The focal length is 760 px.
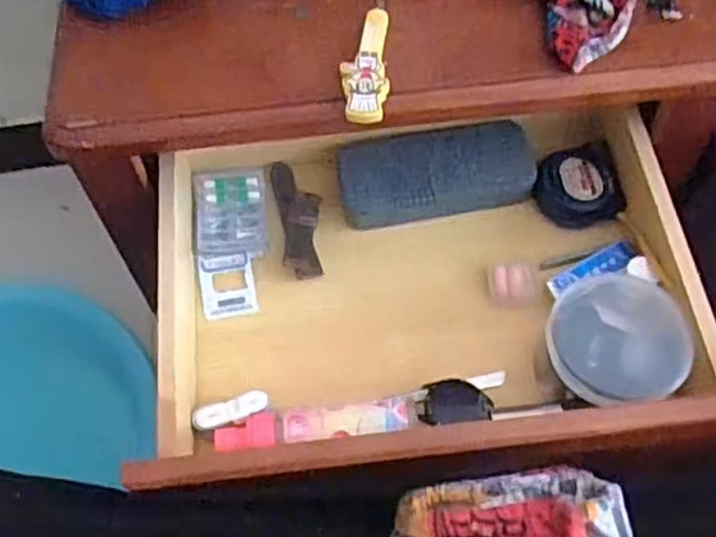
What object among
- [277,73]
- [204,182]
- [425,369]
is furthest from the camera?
[204,182]

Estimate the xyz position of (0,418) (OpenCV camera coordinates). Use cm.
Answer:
(-39.5, 16.6, 84.1)

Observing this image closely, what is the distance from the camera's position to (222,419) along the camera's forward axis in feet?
1.746

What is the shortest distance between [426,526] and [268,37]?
0.340 meters

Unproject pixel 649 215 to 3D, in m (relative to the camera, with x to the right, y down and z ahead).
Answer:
(0.215, -0.039, 0.562)

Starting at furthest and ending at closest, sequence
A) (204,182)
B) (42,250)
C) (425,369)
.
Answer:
(42,250), (204,182), (425,369)

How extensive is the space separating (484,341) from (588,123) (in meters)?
0.202

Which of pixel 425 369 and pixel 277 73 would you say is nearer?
pixel 277 73

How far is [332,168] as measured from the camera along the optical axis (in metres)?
0.635

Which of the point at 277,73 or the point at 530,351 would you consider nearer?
the point at 277,73

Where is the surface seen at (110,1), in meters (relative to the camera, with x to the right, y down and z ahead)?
(-0.173, -0.187, 0.533)

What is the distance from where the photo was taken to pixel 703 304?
1.698 feet

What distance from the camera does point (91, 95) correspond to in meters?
0.502

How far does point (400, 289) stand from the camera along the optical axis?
0.607 meters

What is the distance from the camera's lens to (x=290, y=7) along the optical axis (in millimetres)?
548

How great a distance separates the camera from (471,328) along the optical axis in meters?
0.591

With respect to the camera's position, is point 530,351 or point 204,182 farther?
point 204,182

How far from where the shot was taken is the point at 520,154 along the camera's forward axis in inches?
24.30

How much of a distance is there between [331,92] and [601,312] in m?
0.255

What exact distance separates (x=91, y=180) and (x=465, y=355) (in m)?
0.307

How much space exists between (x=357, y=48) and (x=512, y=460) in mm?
294

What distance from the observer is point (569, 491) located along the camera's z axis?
1.285 feet

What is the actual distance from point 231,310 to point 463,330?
0.182m
